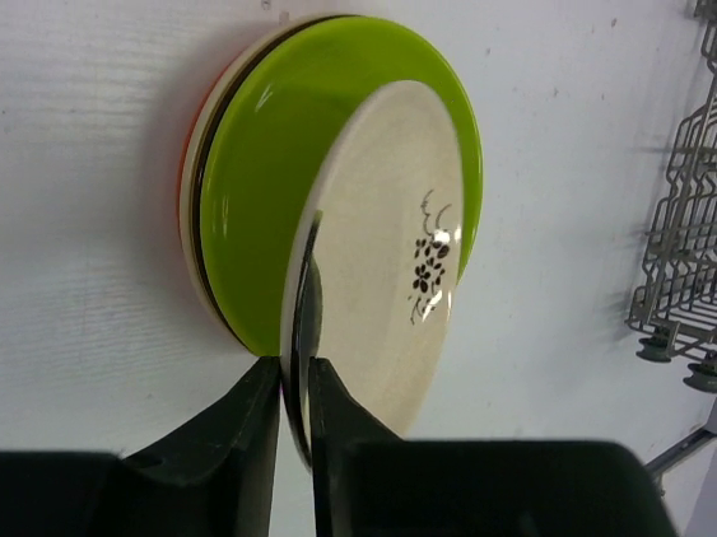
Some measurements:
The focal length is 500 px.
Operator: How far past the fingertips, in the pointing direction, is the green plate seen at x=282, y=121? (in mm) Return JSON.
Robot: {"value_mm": 81}
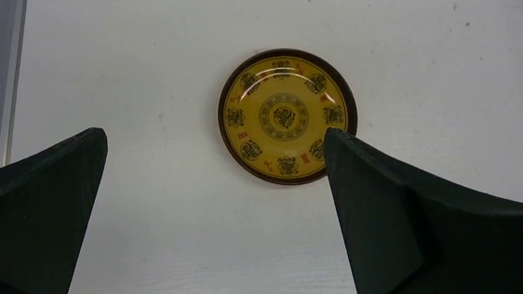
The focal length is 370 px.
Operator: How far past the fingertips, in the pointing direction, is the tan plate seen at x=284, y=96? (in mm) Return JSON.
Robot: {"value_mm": 177}
